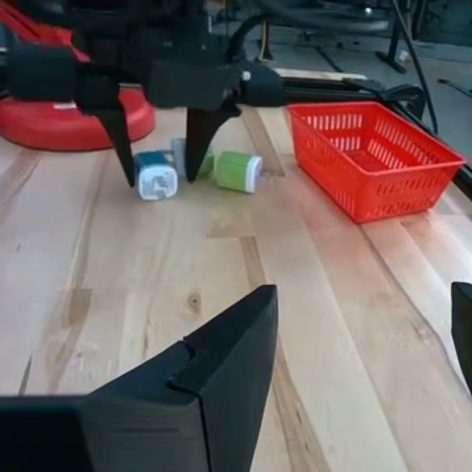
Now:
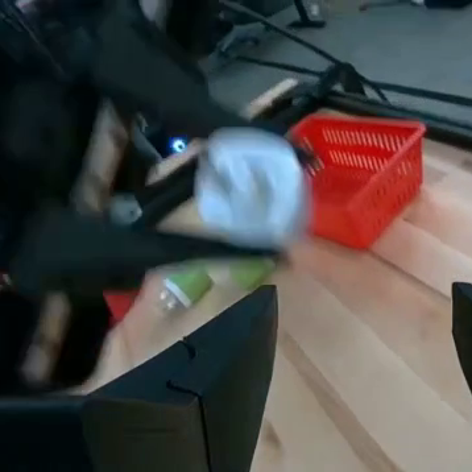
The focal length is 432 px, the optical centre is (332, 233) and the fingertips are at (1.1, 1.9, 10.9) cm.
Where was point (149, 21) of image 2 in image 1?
out of view
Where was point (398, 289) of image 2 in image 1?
[368, 265]
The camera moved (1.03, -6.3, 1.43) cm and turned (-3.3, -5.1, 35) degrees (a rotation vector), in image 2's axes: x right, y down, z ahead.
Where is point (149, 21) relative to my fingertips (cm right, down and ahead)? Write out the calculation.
Match in image 1: out of view, so can't triangulate
Estimated depth ≈ 14.4 cm
Right of the camera = (x − centre x) × depth ÷ focal length = (149 − 332) × 14.4 ÷ 432 = -6.1 cm
Down from the camera = (y − centre y) × depth ÷ focal length = (21 − 233) × 14.4 ÷ 432 = -7.1 cm
Offset = (right, down, depth) − fingertips = (-6.1, -7.1, 14.4) − (1.1, 1.9, 10.9) = (-7.2, -9.0, 3.5) cm
Would closing now pinch that exact spot? no
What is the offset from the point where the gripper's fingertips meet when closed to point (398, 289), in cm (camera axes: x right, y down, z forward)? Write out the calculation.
Match in image 1: (368, 265)
Lens distortion: small
With the camera's turn undone = (368, 265) rotated by (3.3, 5.1, -35) degrees = (409, 204)
Parallax in y = 204 − 289 = -85 px
Pixels from centre = 204 − 233 = -29 px
Depth = (focal length × move down − pixels from centre × move ahead) ÷ parallax = (432 × (-6.3) − (-29) × 1.43) ÷ (-85) = (-2721.6 − (-41.47)) ÷ (-85) = -2680.13 ÷ (-85) = 31.5 cm
Right of the camera = (x − centre x) × depth ÷ focal length = (398 − 332) × 31.5 ÷ 432 = 4.8 cm
Down from the camera = (y − centre y) × depth ÷ focal length = (289 − 233) × 31.5 ÷ 432 = 4.1 cm
Offset = (right, down, depth) − fingertips = (4.8, 4.1, 31.5) − (1.1, 1.9, 10.9) = (3.7, 2.2, 20.6) cm
Would closing now pinch that exact spot? no
